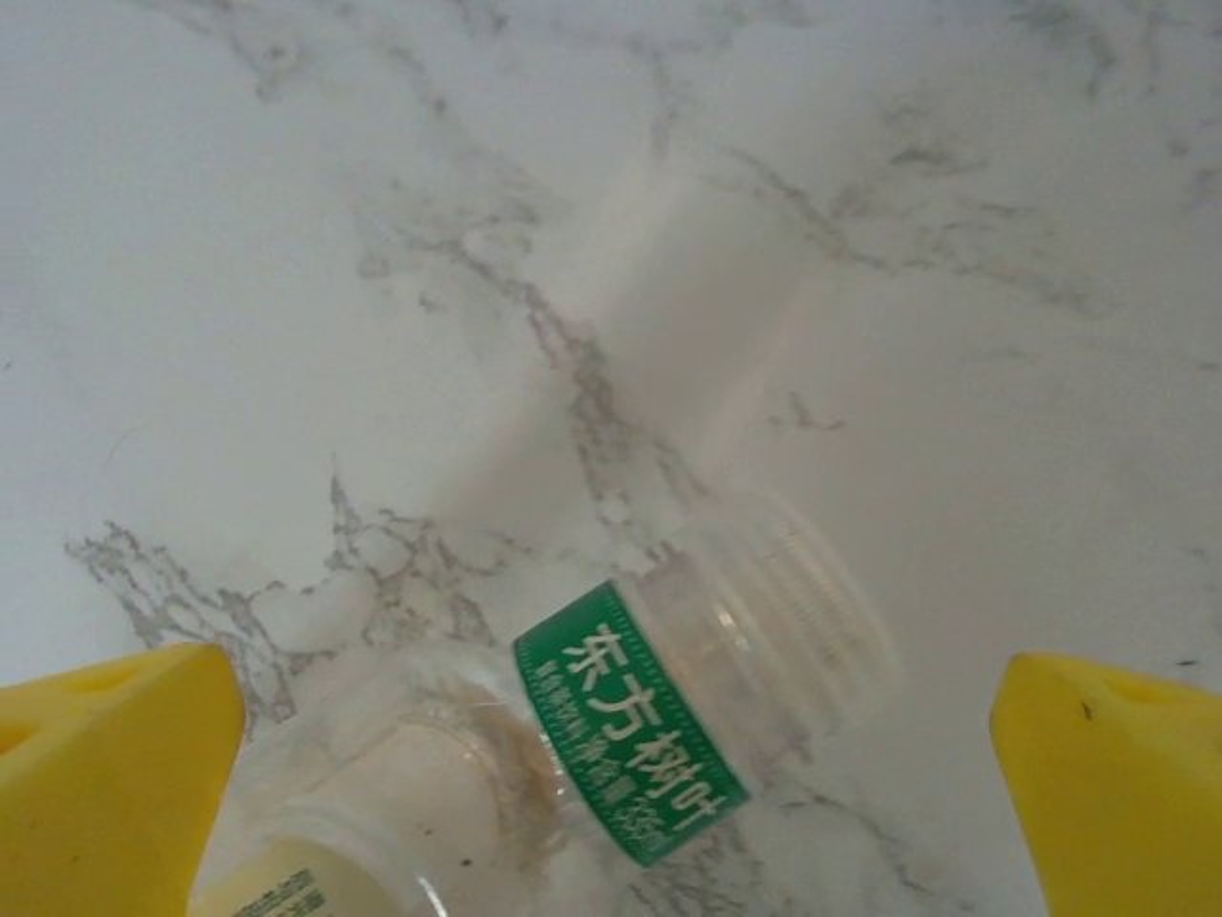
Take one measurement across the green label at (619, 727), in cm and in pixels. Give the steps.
Actual span ≈ 2.0 cm
Opposite edges: (561, 765), (679, 690)
Span in the image = √((679 - 561)² + (765 - 690)²) = 140 px
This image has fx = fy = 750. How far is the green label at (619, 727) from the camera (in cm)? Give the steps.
Depth = focal length × actual span / span in the image = 750 × 2.0 / 140 = 10.7 cm
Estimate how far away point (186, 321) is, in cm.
15.8
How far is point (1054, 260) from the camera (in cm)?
15.4
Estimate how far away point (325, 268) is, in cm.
15.8
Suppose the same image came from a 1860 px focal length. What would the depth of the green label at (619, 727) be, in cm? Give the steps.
Depth = focal length × actual span / span in the image = 1860 × 2.0 / 140 = 26.6 cm
